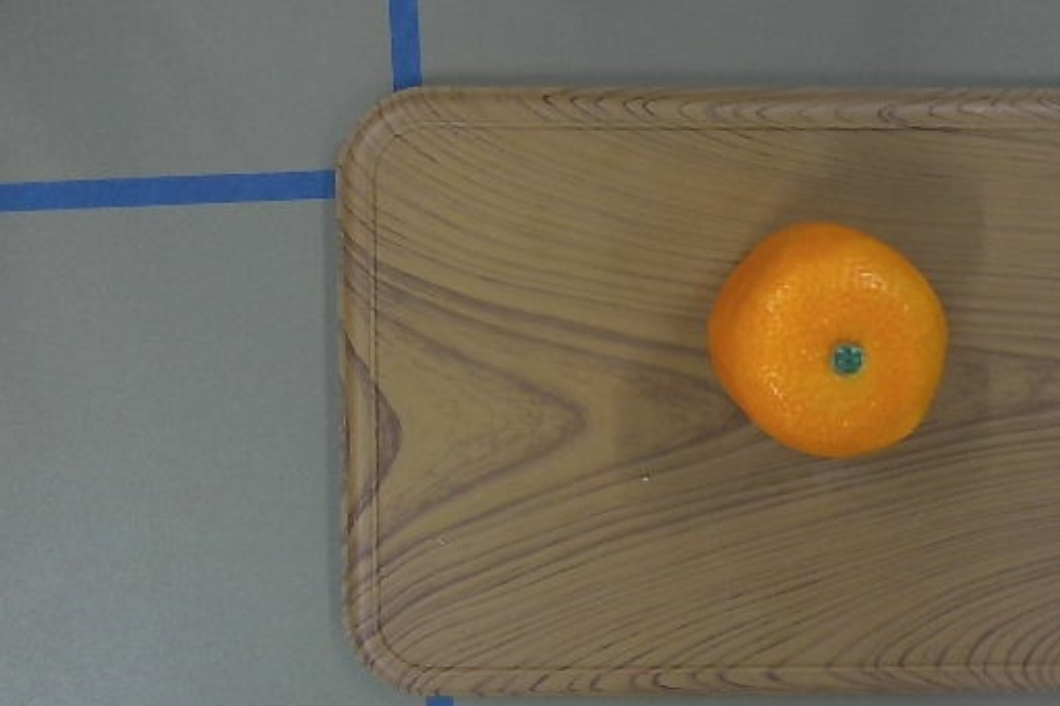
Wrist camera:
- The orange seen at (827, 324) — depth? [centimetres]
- It's roughly 28.8 centimetres from the lens.
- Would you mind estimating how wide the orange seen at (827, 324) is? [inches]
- Around 2.8 inches across.
